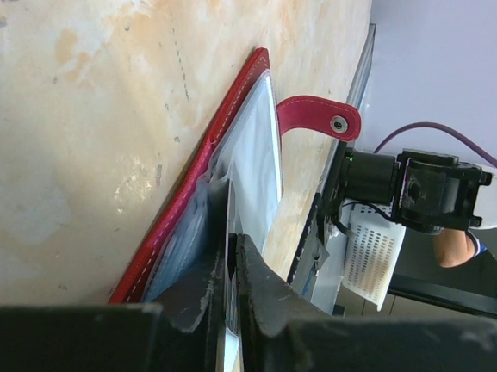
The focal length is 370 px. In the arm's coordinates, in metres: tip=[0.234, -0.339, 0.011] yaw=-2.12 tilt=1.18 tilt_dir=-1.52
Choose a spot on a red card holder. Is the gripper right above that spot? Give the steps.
Red card holder: pixel (306, 112)
Where the gripper would land: (213, 236)
Error right in the picture ≈ 0.075 m
Error up in the picture ≈ 0.044 m
Picture right, in the arm's axes = (cos(yaw), sin(yaw)) = (cos(-2.12), sin(-2.12)) = (-0.522, -0.853)
Picture up, in the arm's axes = (-sin(yaw), cos(yaw)) = (0.853, -0.522)
Move = error right × picture right + error up × picture up = 0.075 × (-0.522, -0.853) + 0.044 × (0.853, -0.522) = (-0.002, -0.087) m
Target = tip + move = (0.234, -0.339) + (-0.002, -0.087) = (0.232, -0.426) m
Length of the move = √((-0.002)² + (-0.087)²) = 0.087 m
Lined up (within 0.02 m)? 0.087 ≥ 0.02, so no
